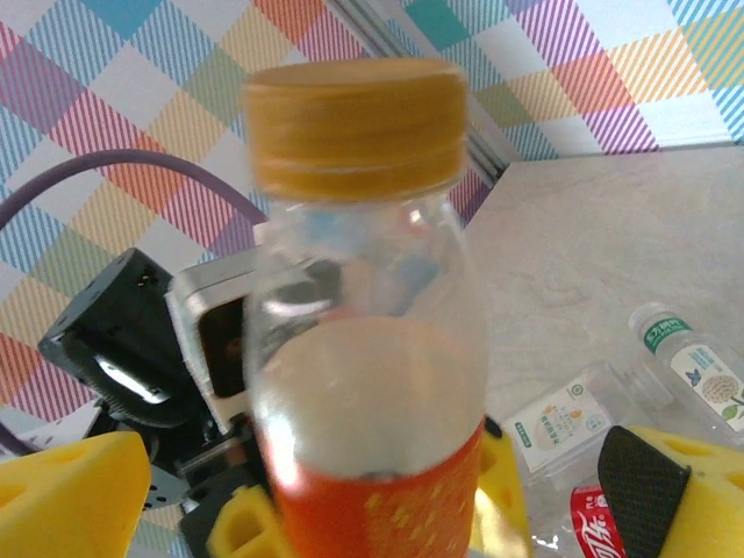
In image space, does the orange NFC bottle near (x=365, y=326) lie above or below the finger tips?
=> above
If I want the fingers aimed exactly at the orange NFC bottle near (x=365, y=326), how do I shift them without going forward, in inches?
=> 0.1 inches to the left, 1.1 inches up
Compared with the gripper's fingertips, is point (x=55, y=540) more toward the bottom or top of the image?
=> bottom
